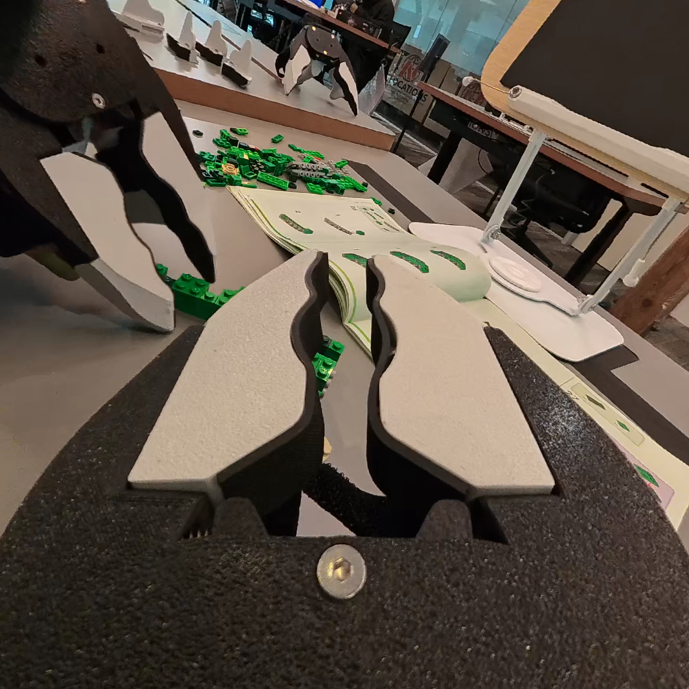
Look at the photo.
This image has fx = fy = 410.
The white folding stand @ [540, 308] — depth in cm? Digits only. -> 41.7
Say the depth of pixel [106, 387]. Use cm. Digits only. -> 17.9
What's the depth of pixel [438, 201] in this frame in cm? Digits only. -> 59.3
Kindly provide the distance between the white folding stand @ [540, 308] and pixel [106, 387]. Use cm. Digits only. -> 38.8
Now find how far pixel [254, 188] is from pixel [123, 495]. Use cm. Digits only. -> 36.4
